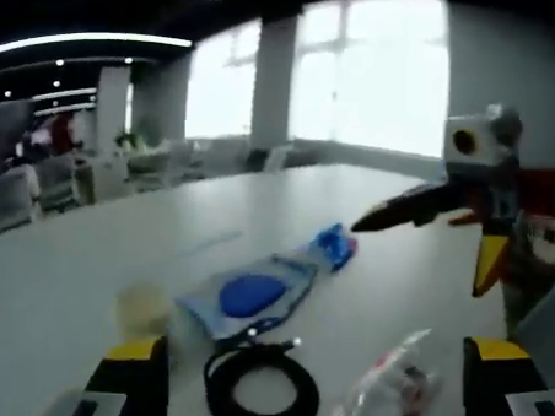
Could you figure out which of the pale paper cup @ (x=144, y=308) and the blue packet @ (x=334, y=248) is farther away?
Answer: the blue packet
If I'm looking through this camera, how far away is the spot at pixel (x=156, y=271)?
Answer: 41.5 cm
Give me the depth of the spot at pixel (x=276, y=14).
Answer: 282.2 cm
In this picture, how far from the camera is the spot at pixel (x=159, y=233)?
Answer: 57.9 cm
Am I right that the spot at pixel (x=407, y=409) is closer to the camera than the spot at pixel (x=135, y=49), or not?
Answer: yes
I need to know which of the spot at pixel (x=316, y=136) and the spot at pixel (x=344, y=372) is farther from the camera.
Answer: the spot at pixel (x=316, y=136)
